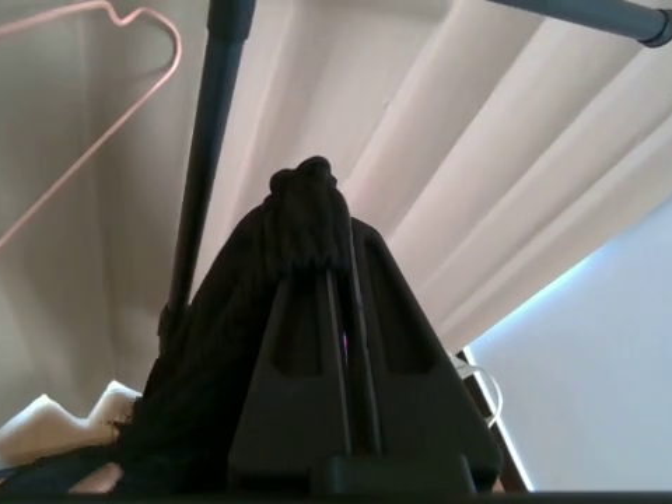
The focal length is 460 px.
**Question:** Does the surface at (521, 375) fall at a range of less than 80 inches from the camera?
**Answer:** yes

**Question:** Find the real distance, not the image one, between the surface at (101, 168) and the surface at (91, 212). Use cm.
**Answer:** 8.4 centimetres

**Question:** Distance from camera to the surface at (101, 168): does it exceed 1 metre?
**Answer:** no

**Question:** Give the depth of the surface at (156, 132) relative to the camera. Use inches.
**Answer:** 19.2 inches

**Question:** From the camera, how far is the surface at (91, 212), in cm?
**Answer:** 58.6 centimetres

